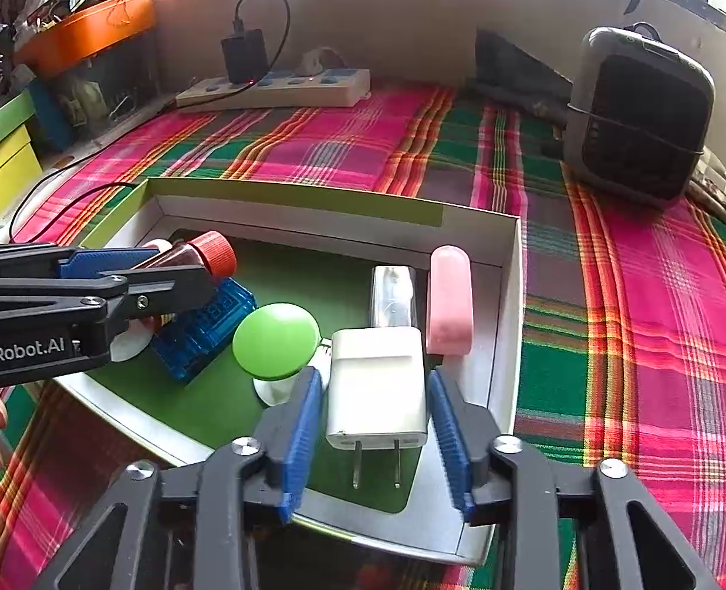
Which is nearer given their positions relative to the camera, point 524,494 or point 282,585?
point 524,494

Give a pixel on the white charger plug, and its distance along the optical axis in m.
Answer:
[377, 391], 0.113 m

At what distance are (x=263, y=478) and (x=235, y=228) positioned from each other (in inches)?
7.02

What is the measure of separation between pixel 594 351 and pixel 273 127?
33.8 cm

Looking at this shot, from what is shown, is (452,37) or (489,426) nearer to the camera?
(489,426)

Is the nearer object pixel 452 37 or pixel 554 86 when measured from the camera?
pixel 554 86

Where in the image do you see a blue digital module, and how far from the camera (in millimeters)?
(204, 326), 156 millimeters

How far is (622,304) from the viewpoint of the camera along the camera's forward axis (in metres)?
0.17

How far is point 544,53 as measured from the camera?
31.2 cm

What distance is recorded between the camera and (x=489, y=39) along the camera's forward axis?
0.32m

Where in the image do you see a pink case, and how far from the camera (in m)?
(450, 303), 0.143 m

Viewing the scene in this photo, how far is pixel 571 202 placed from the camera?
0.750 ft

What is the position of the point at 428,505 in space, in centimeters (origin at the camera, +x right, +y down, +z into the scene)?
(2.3, 7.7, 11.5)

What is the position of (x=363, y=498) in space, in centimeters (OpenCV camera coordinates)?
(0.0, 7.5, 11.8)

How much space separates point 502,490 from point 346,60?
49.6cm

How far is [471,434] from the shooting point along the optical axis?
0.272ft

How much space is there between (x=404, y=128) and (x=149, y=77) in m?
0.50

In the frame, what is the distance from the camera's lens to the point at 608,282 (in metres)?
0.18

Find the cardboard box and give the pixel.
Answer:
(509, 314)

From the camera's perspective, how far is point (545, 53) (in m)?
0.31

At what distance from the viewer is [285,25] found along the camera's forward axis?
15.26 inches
